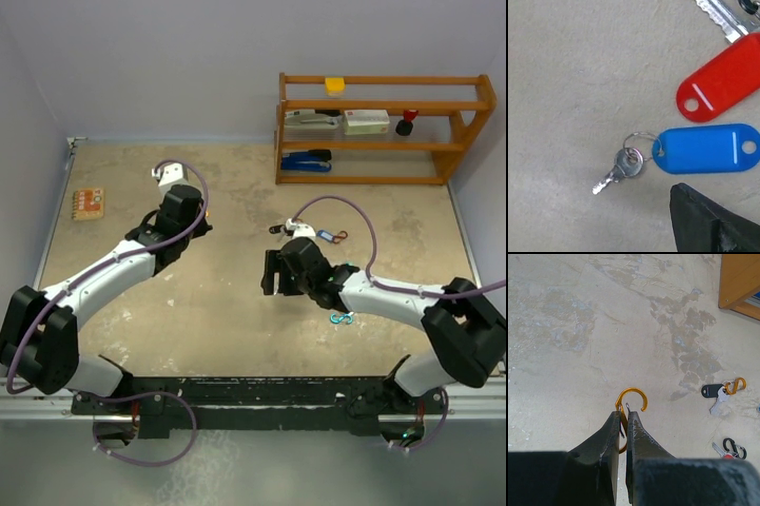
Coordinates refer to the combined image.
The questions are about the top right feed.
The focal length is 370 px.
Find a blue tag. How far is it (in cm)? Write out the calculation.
Pixel: (707, 148)
Edge pixels: (706, 125), (709, 172)
Size in the image = √((709 - 706)² + (172 - 125)²) = 47 px
Physical size ≈ 2.2 cm
Distance from the camera = focal length · physical size / size in the image = 370 · 2.2 / 47 = 17.3 cm
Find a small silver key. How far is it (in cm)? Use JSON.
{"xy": [618, 172], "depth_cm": 18.5}
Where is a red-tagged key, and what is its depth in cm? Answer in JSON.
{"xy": [717, 5], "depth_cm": 15.8}
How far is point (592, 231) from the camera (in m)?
0.197
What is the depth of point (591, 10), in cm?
17.6
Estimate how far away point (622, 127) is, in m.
0.181
